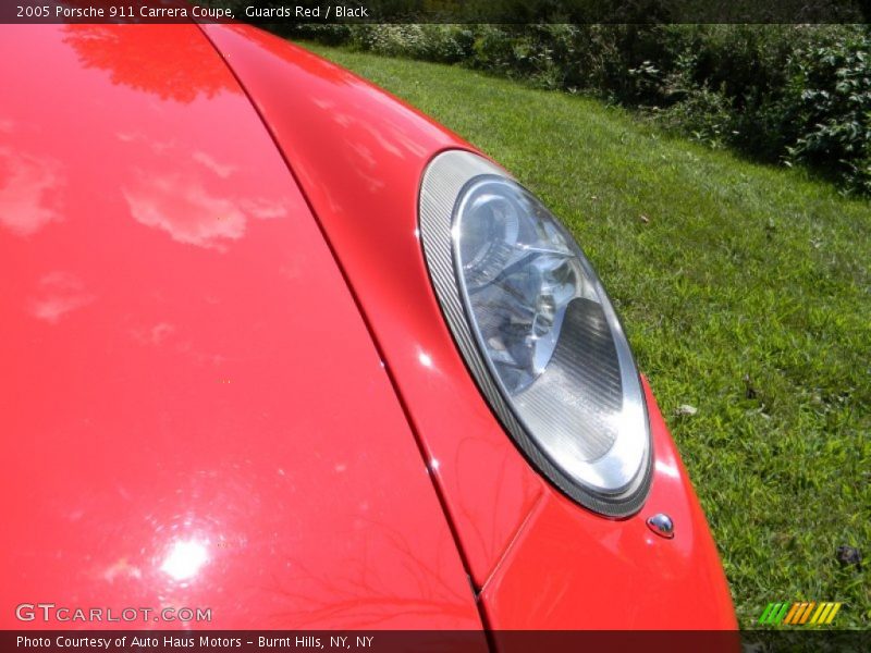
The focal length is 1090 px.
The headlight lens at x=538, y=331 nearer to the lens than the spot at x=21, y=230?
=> No
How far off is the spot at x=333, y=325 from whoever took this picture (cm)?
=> It's about 73.7 cm away.
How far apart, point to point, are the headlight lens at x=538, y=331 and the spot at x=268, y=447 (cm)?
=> Roughly 27.2 cm.
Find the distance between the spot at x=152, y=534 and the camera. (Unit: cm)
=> It's about 60.1 cm away.
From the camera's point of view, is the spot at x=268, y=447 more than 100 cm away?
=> No
